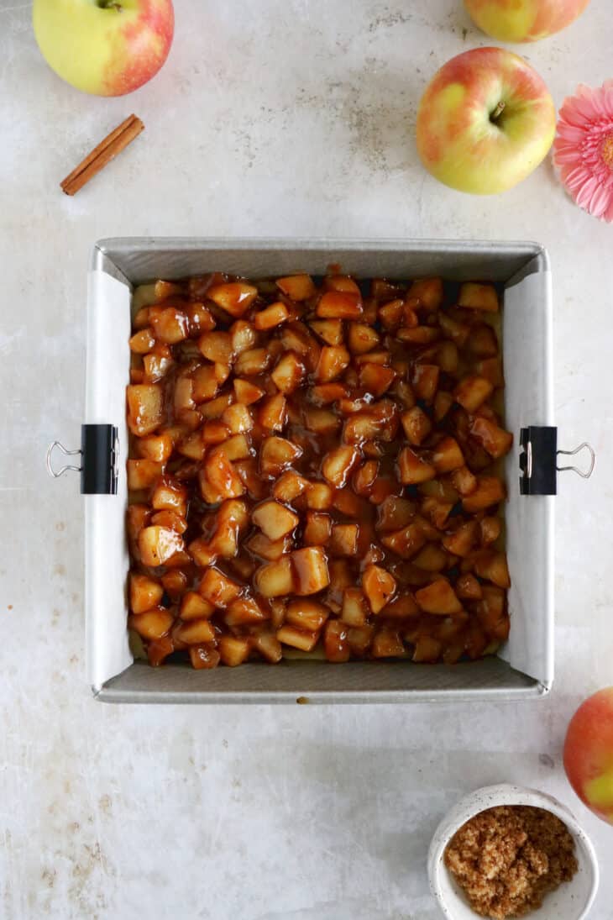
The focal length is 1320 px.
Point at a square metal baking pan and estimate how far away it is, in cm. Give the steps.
Location: (522, 511)
Opposite edges: (301, 242), (353, 702)
Span in the image = √((353 - 301)² + (702 - 242)²) = 463 px
Actual span ≈ 21.5 cm
Distance from the camera = focal length · actual span / span in the image = 1320 · 21.5 / 463 = 61.3 cm
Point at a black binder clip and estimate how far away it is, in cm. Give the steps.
Location: (91, 459)
Opposite edges: (81, 493), (110, 425)
Span in the image = √((110 - 81)² + (493 - 425)²) = 74 px
Actual span ≈ 3.4 cm
Distance from the camera = focal length · actual span / span in the image = 1320 · 3.4 / 74 = 60.6 cm
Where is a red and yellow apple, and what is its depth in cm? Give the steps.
Location: (485, 122)
Opposite edges: (454, 187), (515, 55)
Span in the image = √((515 - 454)² + (187 - 55)²) = 145 px
Actual span ≈ 7.0 cm
Distance from the camera = focal length · actual span / span in the image = 1320 · 7.0 / 145 = 63.7 cm
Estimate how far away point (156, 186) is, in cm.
68.0
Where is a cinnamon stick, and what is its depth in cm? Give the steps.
Location: (102, 155)
Opposite edges: (64, 191), (139, 118)
Span in the image = √((139 - 64)² + (191 - 118)²) = 105 px
Actual span ≈ 5.4 cm
Distance from the camera = focal length · actual span / span in the image = 1320 · 5.4 / 105 = 67.9 cm
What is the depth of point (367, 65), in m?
0.682
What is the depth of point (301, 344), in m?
0.642
